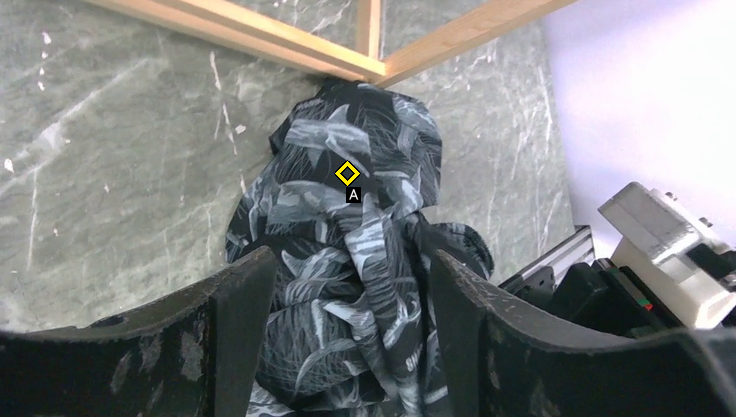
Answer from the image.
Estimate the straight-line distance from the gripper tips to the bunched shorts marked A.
113 millimetres from the fingertips.
